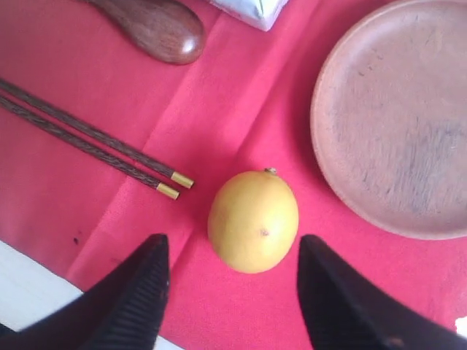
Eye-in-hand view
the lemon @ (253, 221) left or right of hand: right
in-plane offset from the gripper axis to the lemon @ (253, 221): 1.1 cm to the right; 2.5 cm down
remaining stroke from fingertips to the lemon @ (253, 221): 6.9 cm
